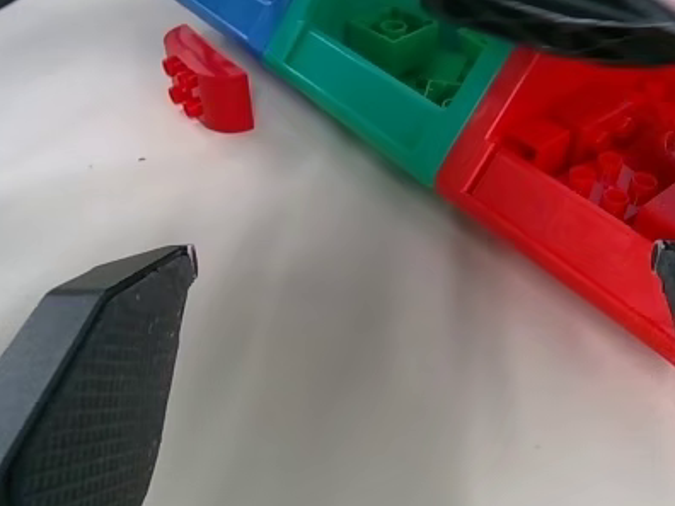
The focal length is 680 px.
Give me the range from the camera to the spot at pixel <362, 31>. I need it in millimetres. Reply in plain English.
Seen from the camera, the spot at pixel <362, 31> lies at a depth of 321 mm.
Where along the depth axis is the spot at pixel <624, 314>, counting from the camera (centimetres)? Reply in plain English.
The spot at pixel <624, 314> has a depth from the camera of 21.4 cm.
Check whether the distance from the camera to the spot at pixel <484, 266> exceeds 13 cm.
yes
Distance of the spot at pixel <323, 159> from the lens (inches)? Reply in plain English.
The distance between the lens and the spot at pixel <323, 159> is 12.2 in.
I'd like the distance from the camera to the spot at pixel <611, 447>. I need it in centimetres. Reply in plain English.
The camera sees the spot at pixel <611, 447> at a depth of 19.8 cm.
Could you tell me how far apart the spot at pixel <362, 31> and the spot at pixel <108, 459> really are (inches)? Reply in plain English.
The spot at pixel <362, 31> and the spot at pixel <108, 459> are 11.0 in apart.
